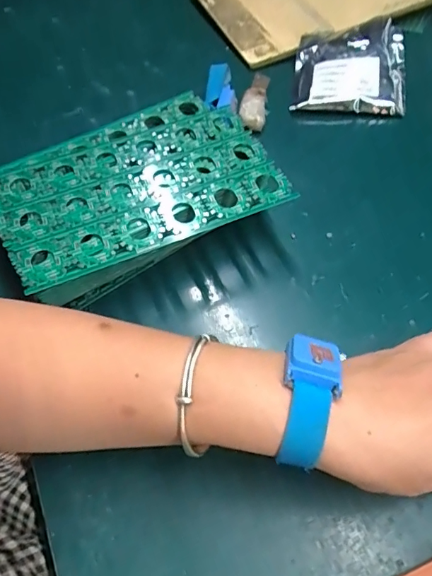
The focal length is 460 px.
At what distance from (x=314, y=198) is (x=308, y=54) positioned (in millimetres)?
211

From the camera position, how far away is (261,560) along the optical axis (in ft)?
0.835

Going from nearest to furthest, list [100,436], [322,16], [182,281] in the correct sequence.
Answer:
[100,436], [182,281], [322,16]

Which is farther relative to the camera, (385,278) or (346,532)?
(385,278)

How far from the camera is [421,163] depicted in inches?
17.66

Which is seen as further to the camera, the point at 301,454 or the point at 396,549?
the point at 396,549

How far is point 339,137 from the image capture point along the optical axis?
479 mm

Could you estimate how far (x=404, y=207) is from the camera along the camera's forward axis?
1.350ft

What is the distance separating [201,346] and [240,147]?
0.201 m

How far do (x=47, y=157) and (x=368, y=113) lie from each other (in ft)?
1.067

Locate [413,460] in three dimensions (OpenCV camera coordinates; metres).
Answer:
(0.093, 0.082, 0.218)

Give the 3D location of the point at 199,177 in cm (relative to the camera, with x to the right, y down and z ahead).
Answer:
(-1.3, -8.6, 35.4)

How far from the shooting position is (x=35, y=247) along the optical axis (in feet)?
1.044

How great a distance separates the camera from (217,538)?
259mm

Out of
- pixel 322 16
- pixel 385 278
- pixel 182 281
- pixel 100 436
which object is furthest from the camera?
pixel 322 16

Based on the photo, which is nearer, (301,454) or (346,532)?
(301,454)

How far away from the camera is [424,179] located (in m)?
0.434

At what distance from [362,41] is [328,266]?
0.290 m

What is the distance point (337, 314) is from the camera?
1.117 ft

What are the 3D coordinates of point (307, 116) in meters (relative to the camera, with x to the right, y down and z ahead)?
(0.097, -0.183, 0.487)

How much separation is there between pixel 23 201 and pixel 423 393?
29.7 cm

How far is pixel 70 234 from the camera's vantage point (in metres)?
0.323
